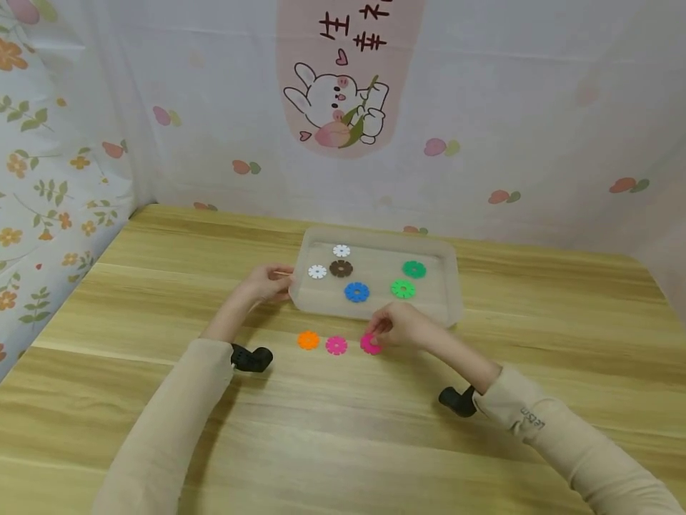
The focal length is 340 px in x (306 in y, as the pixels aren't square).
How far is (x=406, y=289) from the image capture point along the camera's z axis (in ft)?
1.897

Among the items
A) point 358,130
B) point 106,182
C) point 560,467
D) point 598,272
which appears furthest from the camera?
point 598,272

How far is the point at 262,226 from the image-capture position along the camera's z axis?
26.31 inches

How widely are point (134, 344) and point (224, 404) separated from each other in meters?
0.172

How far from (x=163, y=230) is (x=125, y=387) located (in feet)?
1.056

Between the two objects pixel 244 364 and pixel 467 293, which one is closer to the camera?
pixel 244 364

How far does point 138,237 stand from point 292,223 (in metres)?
0.291

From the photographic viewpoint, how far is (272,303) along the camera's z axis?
1.772 feet

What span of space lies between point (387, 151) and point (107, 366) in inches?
21.28

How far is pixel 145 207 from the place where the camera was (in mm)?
667

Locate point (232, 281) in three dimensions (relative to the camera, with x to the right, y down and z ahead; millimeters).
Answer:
(-193, 47, 571)

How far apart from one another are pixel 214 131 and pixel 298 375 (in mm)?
435

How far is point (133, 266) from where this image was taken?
1.853 feet

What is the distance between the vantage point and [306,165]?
22.48 inches

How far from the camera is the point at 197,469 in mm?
382

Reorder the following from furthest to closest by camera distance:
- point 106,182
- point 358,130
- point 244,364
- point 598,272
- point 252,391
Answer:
point 598,272 > point 106,182 > point 358,130 > point 252,391 > point 244,364

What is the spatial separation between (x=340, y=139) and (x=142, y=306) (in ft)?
1.419

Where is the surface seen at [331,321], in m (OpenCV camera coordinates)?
(-0.019, 0.112, 0.531)

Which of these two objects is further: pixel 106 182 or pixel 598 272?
pixel 598 272

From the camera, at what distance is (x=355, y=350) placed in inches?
19.83

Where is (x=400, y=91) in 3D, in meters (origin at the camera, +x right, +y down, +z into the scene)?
(0.075, -0.244, 0.453)

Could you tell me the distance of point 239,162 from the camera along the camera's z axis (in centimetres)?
57.1
